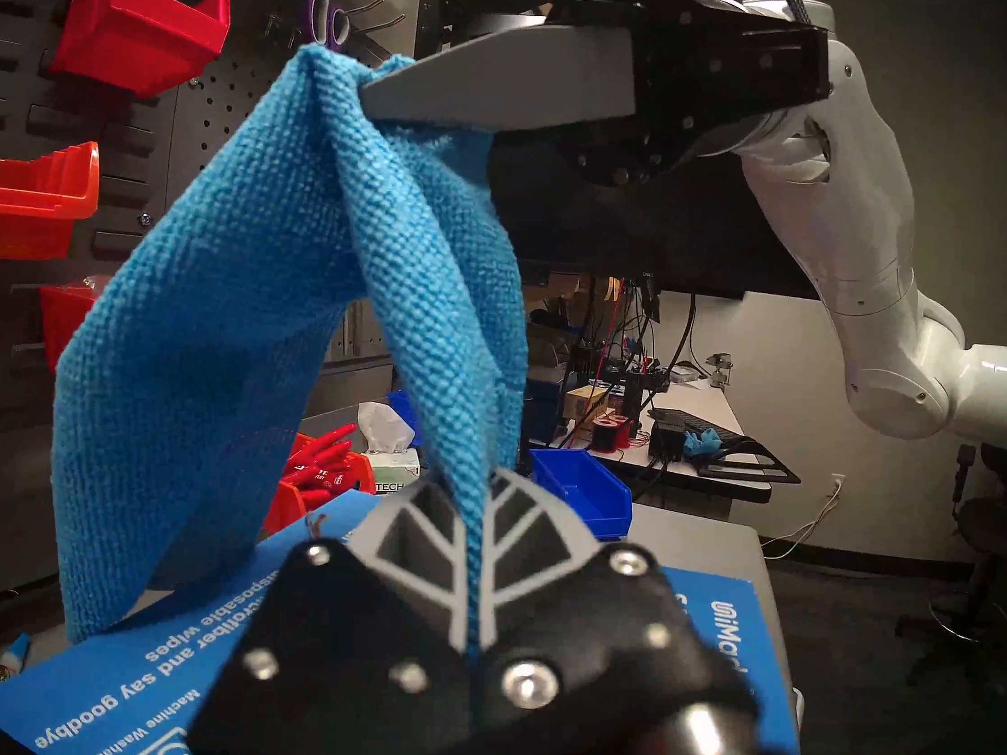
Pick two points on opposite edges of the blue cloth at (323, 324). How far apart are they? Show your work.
Real span ≈ 12.9 cm
Opposite edges: (59, 362), (522, 297)
Span in the image = √((522 − 59)² + (362 − 297)²) = 468 px
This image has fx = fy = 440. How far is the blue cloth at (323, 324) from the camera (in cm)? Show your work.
Distance = focal length × real span / span in the image = 440 × 12.9 / 468 = 12.1 cm
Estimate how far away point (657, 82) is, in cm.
13.1
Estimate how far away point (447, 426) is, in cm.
10.2
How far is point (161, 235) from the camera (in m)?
0.097
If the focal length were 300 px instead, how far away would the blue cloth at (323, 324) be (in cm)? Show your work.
Distance = focal length × real span / span in the image = 300 × 12.9 / 468 = 8.3 cm
